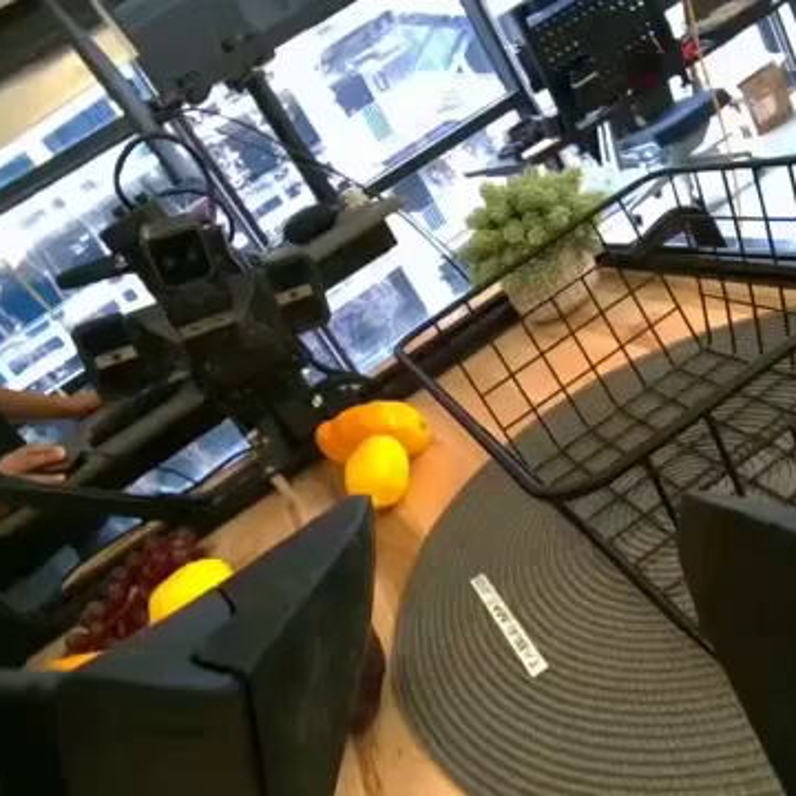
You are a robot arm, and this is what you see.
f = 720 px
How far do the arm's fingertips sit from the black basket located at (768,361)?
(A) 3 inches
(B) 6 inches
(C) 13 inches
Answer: (B) 6 inches
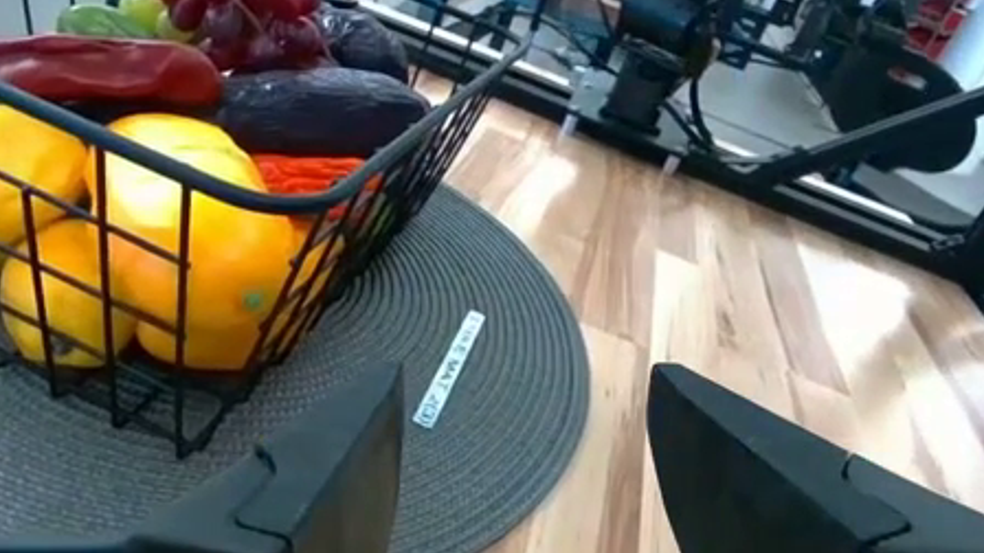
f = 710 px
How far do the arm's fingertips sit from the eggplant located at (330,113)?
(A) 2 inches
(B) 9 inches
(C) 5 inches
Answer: (B) 9 inches
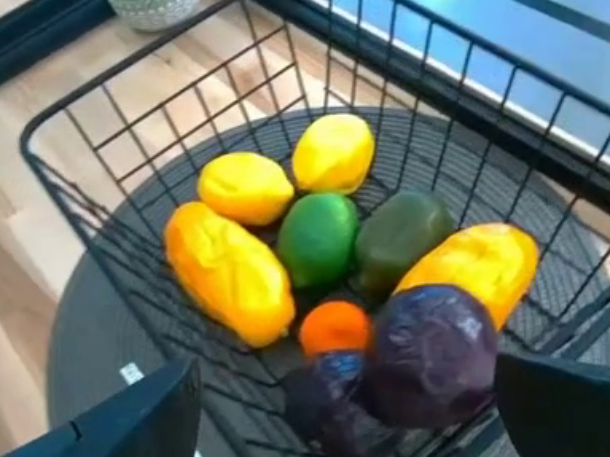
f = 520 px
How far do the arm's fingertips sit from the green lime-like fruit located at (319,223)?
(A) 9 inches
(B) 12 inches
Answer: (A) 9 inches
